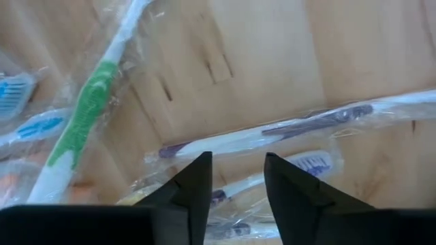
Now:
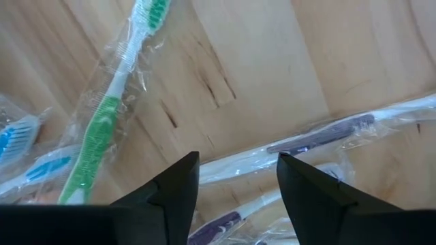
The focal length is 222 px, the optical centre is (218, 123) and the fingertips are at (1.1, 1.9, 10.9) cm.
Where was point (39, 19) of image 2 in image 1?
out of view
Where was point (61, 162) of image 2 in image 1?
[53, 123]
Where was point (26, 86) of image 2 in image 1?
[22, 42]
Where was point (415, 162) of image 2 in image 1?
[404, 159]
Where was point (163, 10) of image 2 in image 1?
out of view
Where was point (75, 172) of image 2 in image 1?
[66, 134]
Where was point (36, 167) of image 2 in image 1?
[28, 125]
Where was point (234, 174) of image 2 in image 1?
[225, 153]
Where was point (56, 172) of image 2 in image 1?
[48, 132]
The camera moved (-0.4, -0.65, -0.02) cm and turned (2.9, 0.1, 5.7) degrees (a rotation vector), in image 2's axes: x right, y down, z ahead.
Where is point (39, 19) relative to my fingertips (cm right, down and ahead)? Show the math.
In image 1: out of view, so can't triangulate
Estimated depth ≈ 10.7 cm
Right of the camera = (x - centre x) × depth / focal length = (39 - 218) × 10.7 / 222 = -8.6 cm
Down from the camera = (y - centre y) × depth / focal length = (19 - 123) × 10.7 / 222 = -5.0 cm
From the fingertips = (right, down, depth) - fingertips = (-8.6, -5.0, 10.7) - (1.1, 1.9, 10.9) = (-9.7, -6.9, -0.2) cm
Between the fingers? no
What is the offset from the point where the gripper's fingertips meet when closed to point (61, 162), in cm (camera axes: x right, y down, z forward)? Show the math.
In image 1: (53, 123)
Lens distortion: small, but the shift is too small to rely on once the turn is undone
Estimated depth ≈ 11.5 cm
Right of the camera = (x - centre x) × depth / focal length = (61 - 218) × 11.5 / 222 = -8.1 cm
Down from the camera = (y - centre y) × depth / focal length = (162 - 123) × 11.5 / 222 = 2.0 cm
From the fingertips = (right, down, depth) - fingertips = (-8.1, 2.0, 11.5) - (1.1, 1.9, 10.9) = (-9.2, 0.1, 0.6) cm
Between the fingers? no
